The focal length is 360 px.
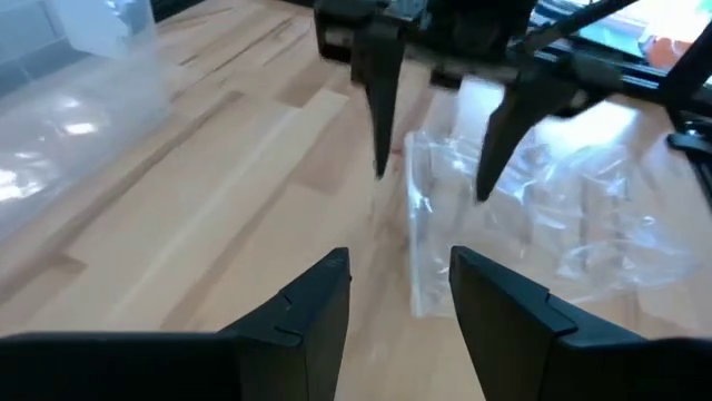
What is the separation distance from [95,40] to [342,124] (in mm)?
226

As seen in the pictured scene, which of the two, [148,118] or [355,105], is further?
[355,105]

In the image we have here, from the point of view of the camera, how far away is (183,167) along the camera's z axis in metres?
0.327

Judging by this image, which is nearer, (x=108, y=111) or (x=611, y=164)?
(x=108, y=111)

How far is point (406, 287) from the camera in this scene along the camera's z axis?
0.894 ft

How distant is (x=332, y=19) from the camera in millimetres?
203

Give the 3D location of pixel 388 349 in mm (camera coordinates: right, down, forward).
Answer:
(20, 97, 239)

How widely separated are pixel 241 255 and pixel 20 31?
0.197 meters

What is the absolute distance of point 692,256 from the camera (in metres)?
0.329

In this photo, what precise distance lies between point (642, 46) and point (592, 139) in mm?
305

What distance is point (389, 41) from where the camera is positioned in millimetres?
202

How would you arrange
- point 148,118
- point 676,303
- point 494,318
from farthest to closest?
point 148,118
point 676,303
point 494,318

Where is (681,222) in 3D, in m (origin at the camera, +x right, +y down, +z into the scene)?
(0.325, 0.018, 0.358)

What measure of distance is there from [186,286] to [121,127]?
0.184 meters

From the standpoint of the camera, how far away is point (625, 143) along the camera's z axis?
1.457 feet

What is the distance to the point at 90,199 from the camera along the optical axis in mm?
291

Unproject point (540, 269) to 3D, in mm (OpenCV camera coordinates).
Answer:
(151, 54, 299)

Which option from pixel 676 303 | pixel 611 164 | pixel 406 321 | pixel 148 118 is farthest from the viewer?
pixel 611 164

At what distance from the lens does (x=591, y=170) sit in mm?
396

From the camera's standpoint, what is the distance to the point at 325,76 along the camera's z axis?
464mm

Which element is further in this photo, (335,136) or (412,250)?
(335,136)

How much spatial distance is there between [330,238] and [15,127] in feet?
0.765

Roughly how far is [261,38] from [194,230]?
348 millimetres
